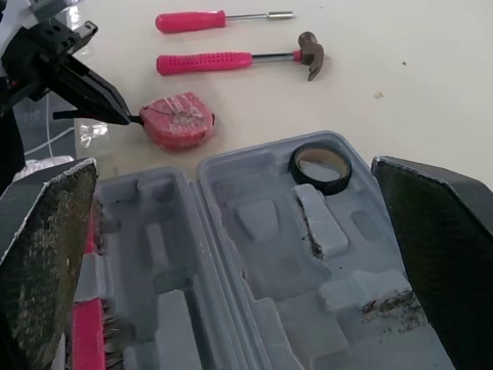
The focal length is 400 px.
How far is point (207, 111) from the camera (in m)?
0.34
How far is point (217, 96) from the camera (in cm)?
38.9
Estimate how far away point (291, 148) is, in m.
0.30
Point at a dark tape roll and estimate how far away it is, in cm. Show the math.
Position in the image: (312, 152)
Opposite edges: (291, 156), (348, 180)
Size in pixels = sqrt((348 - 291)**2 + (180 - 156)**2) = 62 px
Physical size ~ 4.4 cm
Depth = focal length * physical size / size in pixels = 400 * 4.4 / 62 = 28.4 cm
